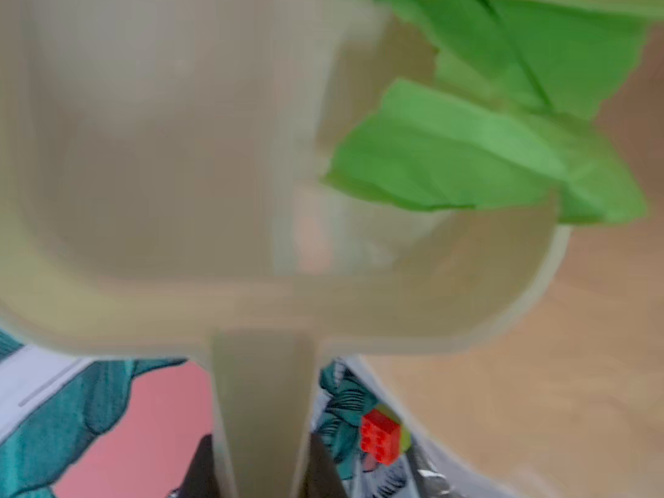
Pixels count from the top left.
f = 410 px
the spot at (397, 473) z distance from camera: 54.1 cm
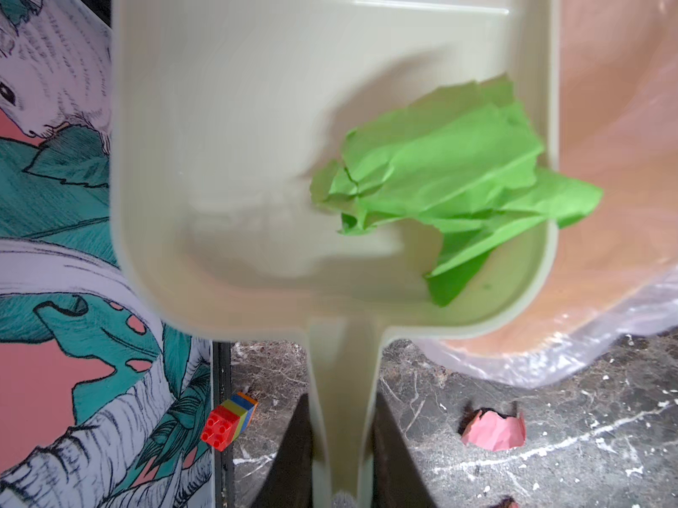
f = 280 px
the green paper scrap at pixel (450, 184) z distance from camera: 7.7 cm
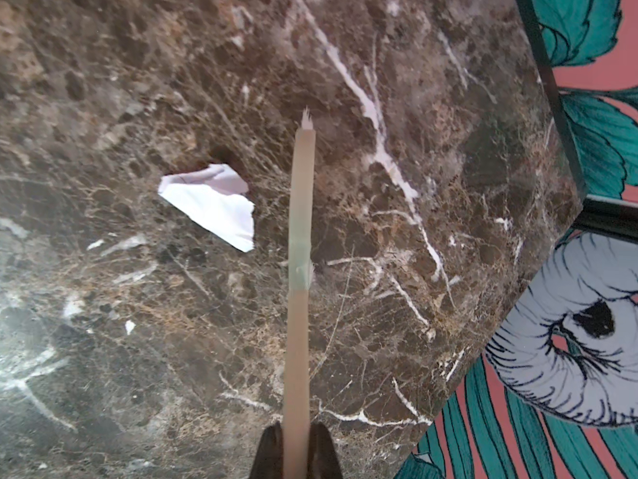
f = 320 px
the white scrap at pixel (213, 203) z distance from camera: 17.7 cm
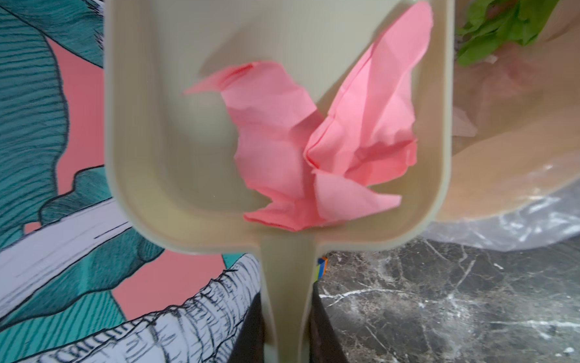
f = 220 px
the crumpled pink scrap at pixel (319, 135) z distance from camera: 9.4 cm
